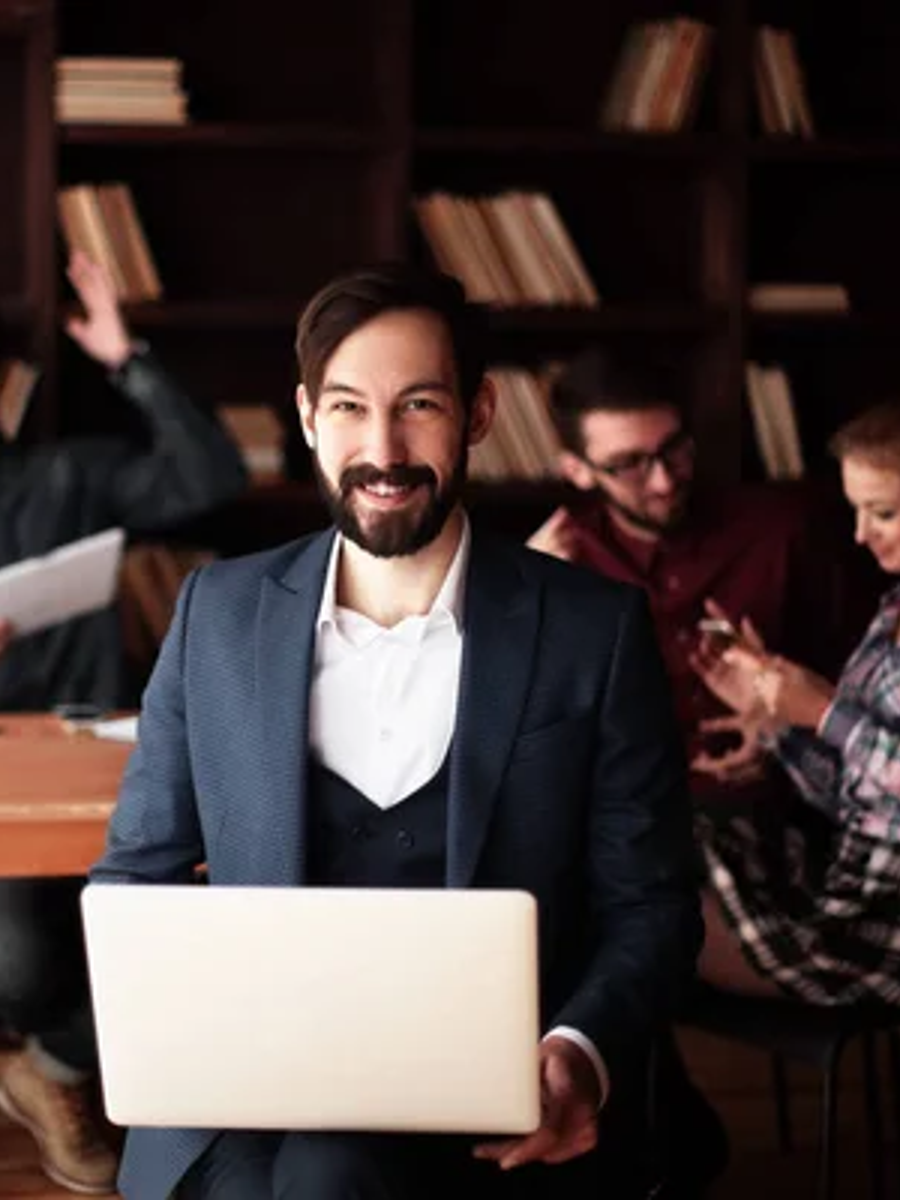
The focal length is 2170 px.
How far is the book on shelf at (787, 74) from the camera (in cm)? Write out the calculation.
Endpoints: (770, 25), (789, 138)
Actual size ≈ 23.6 cm
Size in the image = √((789 − 770)² + (138 − 25)²) = 115 px
Depth = focal length × actual size / size in the image = 2170 × 23.6 / 115 = 445.3 cm
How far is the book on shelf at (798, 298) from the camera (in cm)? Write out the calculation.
Endpoints: (747, 298), (850, 298)
Actual size ≈ 21.2 cm
Size in the image = 850 − 747 = 103 px
Depth = focal length × actual size / size in the image = 2170 × 21.2 / 103 = 446.6 cm
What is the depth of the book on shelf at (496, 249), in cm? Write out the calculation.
Endpoints: (416, 199), (598, 302)
Actual size ≈ 42.9 cm
Size in the image = √((598 − 416)² + (302 − 199)²) = 209 px
Depth = focal length × actual size / size in the image = 2170 × 42.9 / 209 = 445.4 cm
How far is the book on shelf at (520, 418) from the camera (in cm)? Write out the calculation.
Endpoints: (510, 368), (510, 480)
Actual size ≈ 23.2 cm
Size in the image = 480 − 368 = 112 px
Depth = focal length × actual size / size in the image = 2170 × 23.2 / 112 = 449.5 cm
